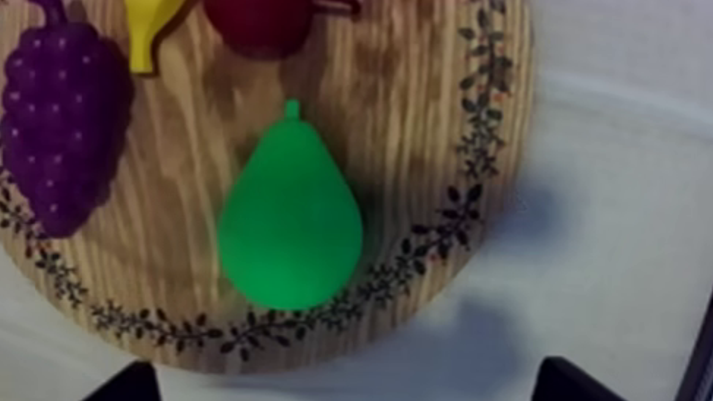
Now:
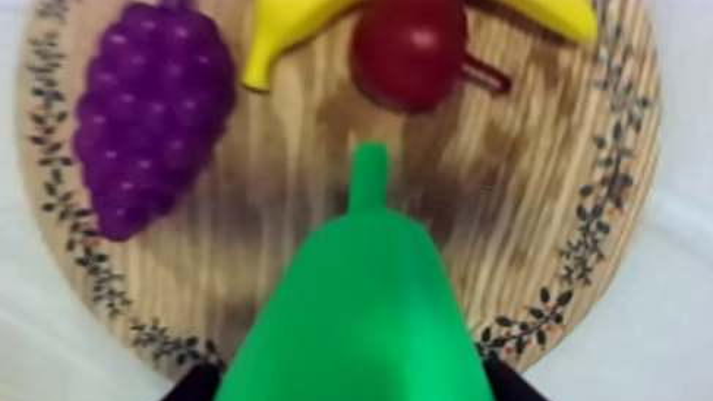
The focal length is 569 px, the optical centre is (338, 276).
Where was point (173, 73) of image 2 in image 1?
[62, 77]
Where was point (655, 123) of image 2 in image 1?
[519, 1]
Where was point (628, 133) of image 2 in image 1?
[495, 17]
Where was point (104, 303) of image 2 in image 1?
[66, 297]
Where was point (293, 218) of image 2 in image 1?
[204, 179]
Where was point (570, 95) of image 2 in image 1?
out of view
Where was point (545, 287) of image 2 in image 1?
[451, 186]
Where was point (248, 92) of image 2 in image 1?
[141, 79]
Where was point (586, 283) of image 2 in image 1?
[493, 173]
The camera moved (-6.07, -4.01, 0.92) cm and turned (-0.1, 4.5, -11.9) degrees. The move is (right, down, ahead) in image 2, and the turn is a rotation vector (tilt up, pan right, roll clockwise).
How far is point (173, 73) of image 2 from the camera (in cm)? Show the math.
Same point in image 1: (62, 77)
Lens distortion: too large to triangulate
Depth ≈ 21.6 cm
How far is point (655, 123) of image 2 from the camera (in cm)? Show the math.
Same point in image 1: (519, 1)
Lens distortion: too large to triangulate
Depth ≈ 23.7 cm
